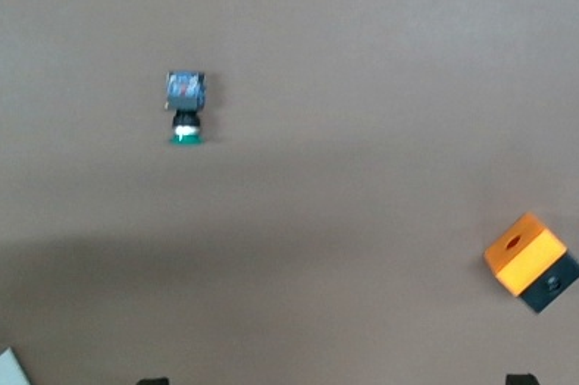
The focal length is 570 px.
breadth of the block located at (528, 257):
8.8 centimetres.
